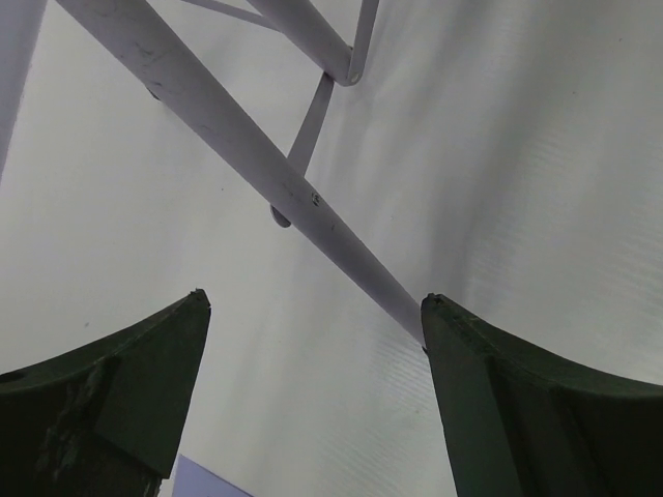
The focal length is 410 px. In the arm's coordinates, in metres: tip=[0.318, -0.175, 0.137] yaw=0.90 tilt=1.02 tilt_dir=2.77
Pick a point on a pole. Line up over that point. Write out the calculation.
Pole: pixel (127, 26)
Going straight down, the gripper lands at: (407, 295)
Error right in the image ≈ 0.000 m
Error up in the image ≈ 0.059 m
Image right, in the arm's axes = (cos(yaw), sin(yaw)) = (cos(0.90), sin(0.90)) = (0.622, 0.783)
Image up, in the arm's axes = (-sin(yaw), cos(yaw)) = (-0.783, 0.622)
Move = error right × image right + error up × image up = 0.000 × (0.622, 0.783) + 0.059 × (-0.783, 0.622) = (-0.046, 0.037) m
New position = tip + move = (0.318, -0.175) + (-0.046, 0.037) = (0.272, -0.138) m
Distance to move = √((-0.046)² + 0.037²) = 0.059 m
Lined up before the move (within 0.02 m)? 0.059 ≥ 0.02, so no
